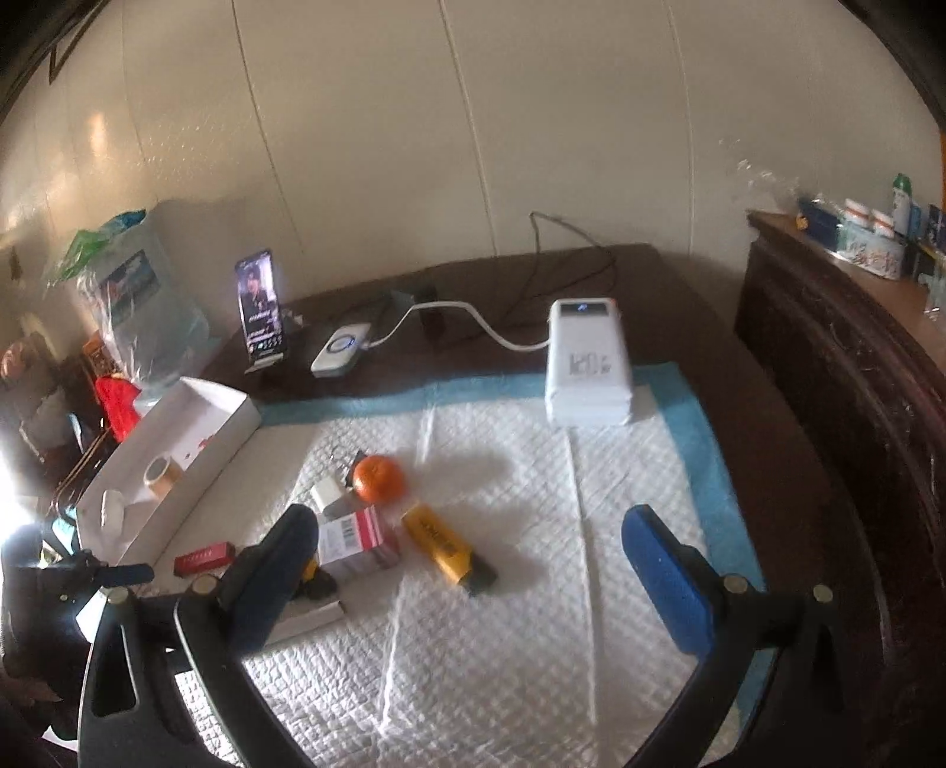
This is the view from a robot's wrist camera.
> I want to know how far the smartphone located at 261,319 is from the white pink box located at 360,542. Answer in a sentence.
Between the smartphone located at 261,319 and the white pink box located at 360,542, the distance is 41 centimeters.
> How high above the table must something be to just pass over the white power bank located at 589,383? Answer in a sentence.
Measured up from the table, the highest point of the white power bank located at 589,383 is at 4 centimeters.
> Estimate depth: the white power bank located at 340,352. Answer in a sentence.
In camera coordinates, the white power bank located at 340,352 has a depth of 44 centimeters.
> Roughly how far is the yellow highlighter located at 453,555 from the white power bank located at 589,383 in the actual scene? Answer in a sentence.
The yellow highlighter located at 453,555 and the white power bank located at 589,383 sit about 16 centimeters from each other.
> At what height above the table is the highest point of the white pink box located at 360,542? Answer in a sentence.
Measured up from the table, the highest point of the white pink box located at 360,542 is at 3 centimeters.
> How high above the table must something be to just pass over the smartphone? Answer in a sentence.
Measured up from the table, the highest point of the smartphone is at 14 centimeters.
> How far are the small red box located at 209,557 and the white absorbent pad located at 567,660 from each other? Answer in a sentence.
The real-world distance between the small red box located at 209,557 and the white absorbent pad located at 567,660 is approximately 30 centimeters.
